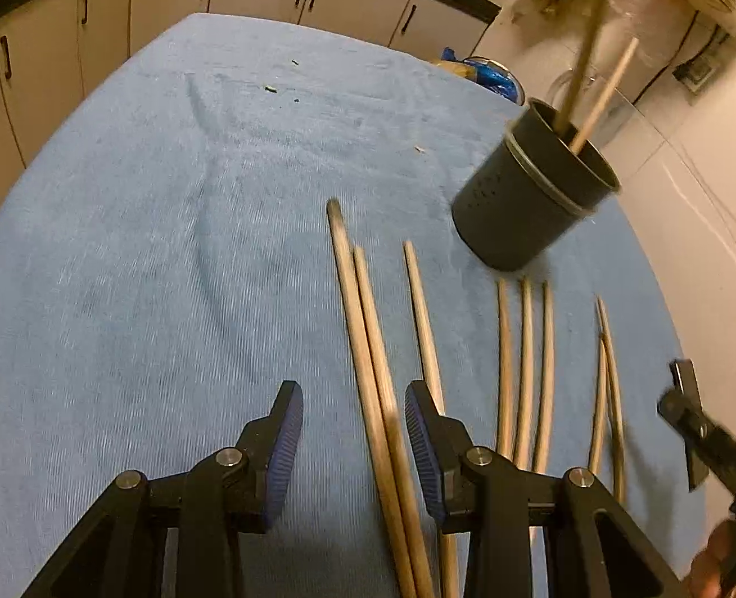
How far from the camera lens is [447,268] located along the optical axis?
0.212 metres

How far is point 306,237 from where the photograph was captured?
0.604ft

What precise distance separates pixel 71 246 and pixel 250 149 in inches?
5.07

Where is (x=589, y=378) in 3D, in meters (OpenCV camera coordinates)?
(0.166, 0.059, 0.216)

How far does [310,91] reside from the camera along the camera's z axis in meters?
0.266

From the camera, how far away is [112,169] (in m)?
0.158

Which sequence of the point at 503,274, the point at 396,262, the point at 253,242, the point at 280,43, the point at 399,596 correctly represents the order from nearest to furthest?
the point at 399,596 → the point at 253,242 → the point at 396,262 → the point at 503,274 → the point at 280,43

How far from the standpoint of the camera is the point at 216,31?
0.956ft

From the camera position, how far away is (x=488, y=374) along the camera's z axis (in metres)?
0.183

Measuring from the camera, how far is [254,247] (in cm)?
16.9

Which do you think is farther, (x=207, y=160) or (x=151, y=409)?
(x=207, y=160)

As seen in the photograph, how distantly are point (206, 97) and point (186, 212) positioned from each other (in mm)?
131

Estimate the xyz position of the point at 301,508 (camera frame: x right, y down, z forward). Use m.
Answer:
(-0.026, 0.083, 0.117)

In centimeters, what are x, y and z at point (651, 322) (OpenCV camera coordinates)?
(33.8, 2.6, 30.9)

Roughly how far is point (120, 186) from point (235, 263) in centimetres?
9.2

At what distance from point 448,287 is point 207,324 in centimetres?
13.5

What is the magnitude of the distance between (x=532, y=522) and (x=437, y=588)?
91 mm

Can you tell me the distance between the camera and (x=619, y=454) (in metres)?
0.187

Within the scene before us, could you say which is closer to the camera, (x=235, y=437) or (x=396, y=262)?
(x=235, y=437)

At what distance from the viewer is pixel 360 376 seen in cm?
15.3

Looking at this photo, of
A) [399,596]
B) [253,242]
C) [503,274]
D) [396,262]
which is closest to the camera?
[399,596]

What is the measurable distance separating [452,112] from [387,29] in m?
1.072
